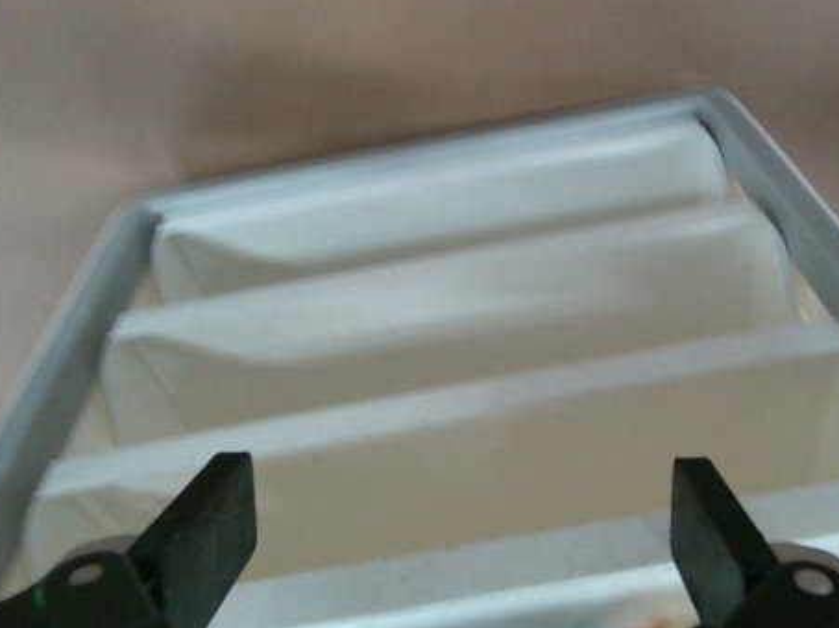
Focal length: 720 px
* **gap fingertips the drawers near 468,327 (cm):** 12.3
